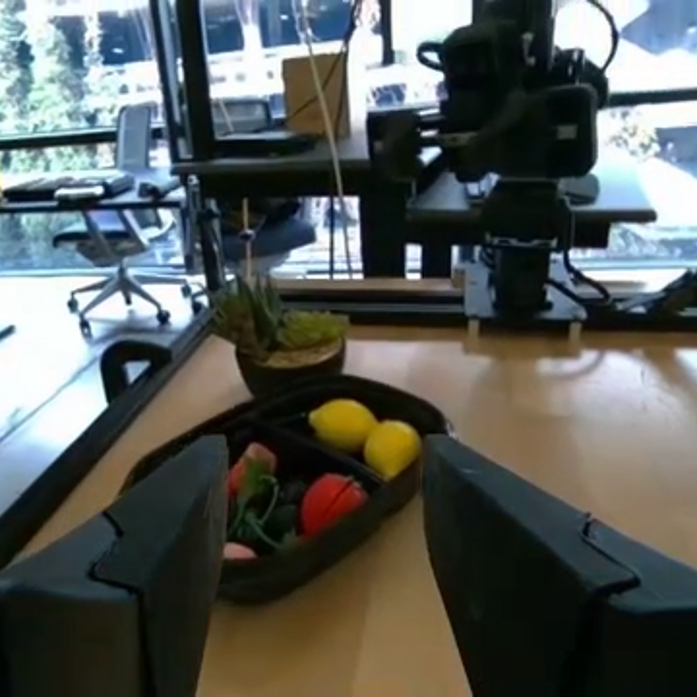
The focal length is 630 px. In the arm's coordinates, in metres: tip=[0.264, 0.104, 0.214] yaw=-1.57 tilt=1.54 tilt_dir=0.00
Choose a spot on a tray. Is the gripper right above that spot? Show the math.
Tray: pixel (295, 492)
Where the gripper would land: below the picture
Error right in the picture: about -0.011 m
Error up in the picture: about 0.275 m
Picture right, in the arm's axes = (cos(yaw), sin(yaw)) = (cos(-1.57), sin(-1.57)) = (0.001, -1.000)
Picture up, in the arm's axes = (-sin(yaw), cos(yaw)) = (1.000, 0.001)
Move = error right * picture right + error up * picture up = -0.011 * (0.001, -1.000) + 0.275 * (1.000, 0.001) = (0.275, 0.011) m
New position = tip + move = (0.264, 0.104) + (0.275, 0.011) = (0.539, 0.115) m
Distance to move = sqrt(0.275^2 + 0.011^2) = 0.275 m
Lined up (within 0.02 m)? 0.275 >= 0.02, so no
